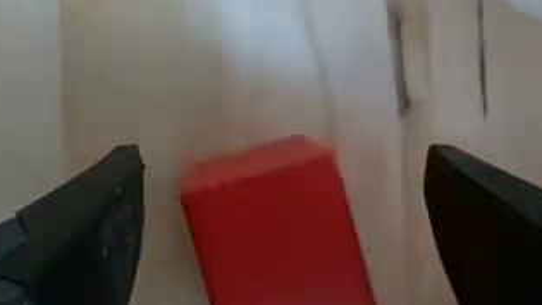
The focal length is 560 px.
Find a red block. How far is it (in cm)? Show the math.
Location: (283, 266)
Edges: (208, 296), (362, 254)
Span in pixels = √((362 − 208)² + (296 − 254)²) = 160 px
Real span ≈ 3.0 cm
Depth = focal length × real span / span in pixels = 560 × 3.0 / 160 = 10.5 cm
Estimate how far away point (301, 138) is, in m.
0.129
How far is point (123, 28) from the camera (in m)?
0.128
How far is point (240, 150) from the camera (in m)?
0.130
